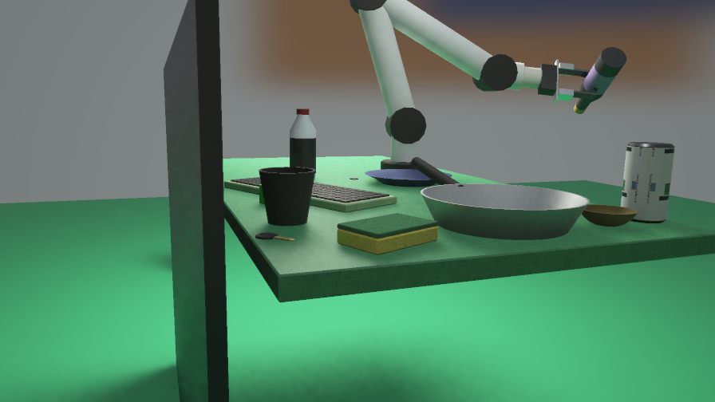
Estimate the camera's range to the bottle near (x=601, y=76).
The distance from the camera to the bottle near (x=601, y=76) comes out to 51.9 inches.

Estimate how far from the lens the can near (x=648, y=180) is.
The can near (x=648, y=180) is at a depth of 32.2 inches.

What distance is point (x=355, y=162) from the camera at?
The camera is separated from point (x=355, y=162) by 66.2 inches.

